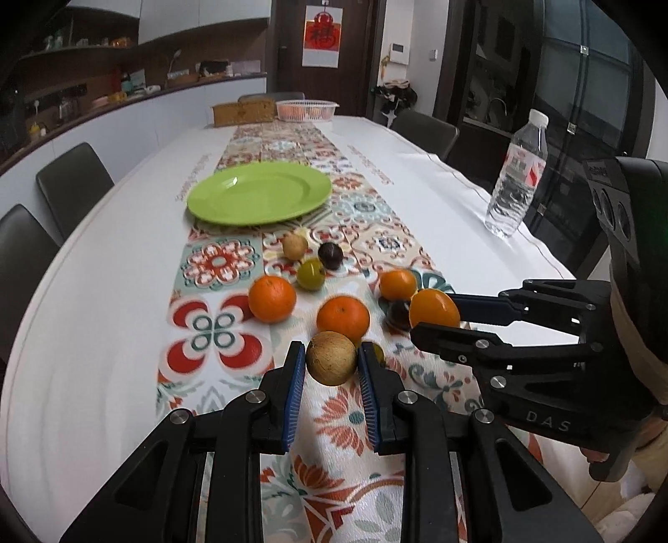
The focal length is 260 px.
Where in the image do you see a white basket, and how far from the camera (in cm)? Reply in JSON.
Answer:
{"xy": [306, 110], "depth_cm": 85.7}

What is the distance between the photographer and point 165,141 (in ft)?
4.80

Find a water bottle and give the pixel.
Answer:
[518, 176]

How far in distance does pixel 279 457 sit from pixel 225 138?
836 millimetres

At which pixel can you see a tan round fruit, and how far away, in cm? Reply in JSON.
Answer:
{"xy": [331, 358], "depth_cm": 11.3}

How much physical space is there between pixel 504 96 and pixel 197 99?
3062 millimetres

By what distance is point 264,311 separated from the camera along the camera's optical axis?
0.20 meters

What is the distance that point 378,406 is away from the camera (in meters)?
0.08

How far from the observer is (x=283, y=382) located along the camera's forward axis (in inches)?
3.60

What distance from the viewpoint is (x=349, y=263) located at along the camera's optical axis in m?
0.27

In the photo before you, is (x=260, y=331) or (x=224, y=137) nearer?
(x=260, y=331)

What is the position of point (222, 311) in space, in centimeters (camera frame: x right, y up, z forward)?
(-9.8, -2.5, 21.7)

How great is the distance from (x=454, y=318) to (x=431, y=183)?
1.404 ft

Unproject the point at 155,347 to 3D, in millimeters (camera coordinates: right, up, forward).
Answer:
(-153, -55, 181)

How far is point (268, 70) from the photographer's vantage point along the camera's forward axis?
1500 mm

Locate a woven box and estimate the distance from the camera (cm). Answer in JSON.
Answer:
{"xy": [243, 113], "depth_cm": 81.9}

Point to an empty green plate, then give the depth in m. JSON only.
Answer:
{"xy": [259, 192], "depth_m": 0.373}

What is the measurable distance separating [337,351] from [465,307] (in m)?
0.10

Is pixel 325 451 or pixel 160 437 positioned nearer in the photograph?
pixel 160 437

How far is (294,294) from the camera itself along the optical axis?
210mm

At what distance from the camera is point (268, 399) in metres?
0.08

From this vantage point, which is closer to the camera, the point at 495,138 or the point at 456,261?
the point at 456,261
